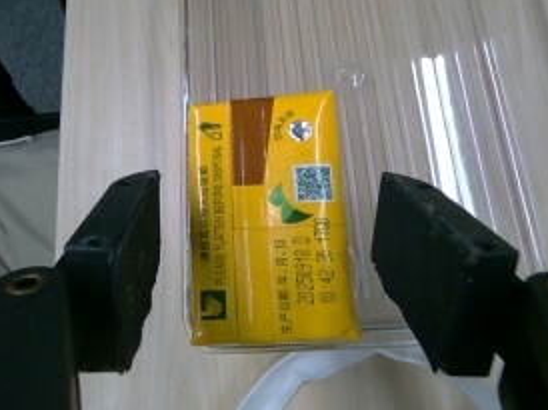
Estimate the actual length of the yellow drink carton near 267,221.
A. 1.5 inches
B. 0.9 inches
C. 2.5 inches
C. 2.5 inches
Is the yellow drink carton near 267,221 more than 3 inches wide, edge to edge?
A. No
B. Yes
A. No
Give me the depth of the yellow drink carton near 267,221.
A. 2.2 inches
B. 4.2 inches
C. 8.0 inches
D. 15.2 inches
B. 4.2 inches
